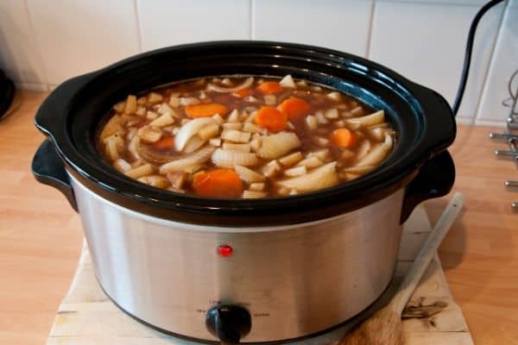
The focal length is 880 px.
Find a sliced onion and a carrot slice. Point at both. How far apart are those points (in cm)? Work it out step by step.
Sliced onion: pixel (313, 179), depth ≈ 74.3 cm
Carrot slice: pixel (217, 184), depth ≈ 74.6 cm
Gap in the image plane ≈ 8.1 cm
Depth gap = 74.6 − 74.3 = 0.3 cm
Distance = √(gap in the image plane² + depth gap²) = √(8.1² + 0.3²) = 8.1 cm
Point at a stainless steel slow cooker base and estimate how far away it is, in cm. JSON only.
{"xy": [247, 277], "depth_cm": 70.5}
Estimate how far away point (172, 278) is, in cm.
71.3
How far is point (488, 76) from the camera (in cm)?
107.9
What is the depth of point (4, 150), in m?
1.051
